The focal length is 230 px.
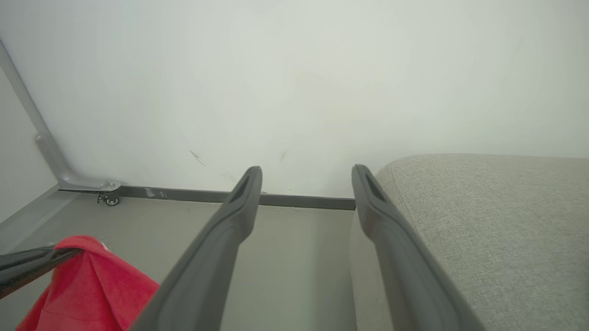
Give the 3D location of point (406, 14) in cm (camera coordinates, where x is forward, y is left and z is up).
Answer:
(46.3, -23.3, 31.0)

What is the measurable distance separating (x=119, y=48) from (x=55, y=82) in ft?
0.839

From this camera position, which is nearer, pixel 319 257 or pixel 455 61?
pixel 455 61

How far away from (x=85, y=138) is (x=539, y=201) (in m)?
1.059

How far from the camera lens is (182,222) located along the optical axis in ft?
2.361

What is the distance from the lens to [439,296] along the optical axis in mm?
55

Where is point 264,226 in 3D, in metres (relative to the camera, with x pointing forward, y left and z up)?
(0.705, 0.088, -0.193)

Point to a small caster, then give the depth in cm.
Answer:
(111, 200), 77.8 cm

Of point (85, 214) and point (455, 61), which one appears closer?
point (455, 61)

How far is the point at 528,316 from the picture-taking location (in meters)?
0.160

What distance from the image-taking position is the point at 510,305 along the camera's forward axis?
0.170 m

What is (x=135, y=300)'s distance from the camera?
0.246 metres

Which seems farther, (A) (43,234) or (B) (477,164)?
(A) (43,234)

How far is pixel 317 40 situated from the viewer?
0.506 m

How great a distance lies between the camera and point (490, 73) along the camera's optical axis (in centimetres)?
50.4

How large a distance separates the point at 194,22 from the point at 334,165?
50.5 cm

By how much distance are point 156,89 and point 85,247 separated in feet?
1.621

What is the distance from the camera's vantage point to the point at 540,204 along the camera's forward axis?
240mm
